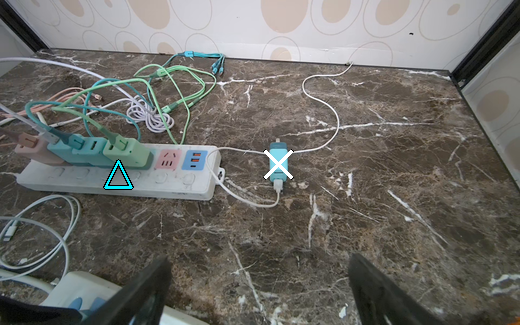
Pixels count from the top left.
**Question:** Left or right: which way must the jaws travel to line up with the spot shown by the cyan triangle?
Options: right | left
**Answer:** left

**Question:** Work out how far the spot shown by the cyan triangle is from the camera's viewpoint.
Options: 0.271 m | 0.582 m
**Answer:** 0.271 m

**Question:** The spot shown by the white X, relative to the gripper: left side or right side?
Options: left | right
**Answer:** right

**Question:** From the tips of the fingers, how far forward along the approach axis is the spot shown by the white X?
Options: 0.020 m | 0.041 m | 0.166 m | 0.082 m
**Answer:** 0.166 m

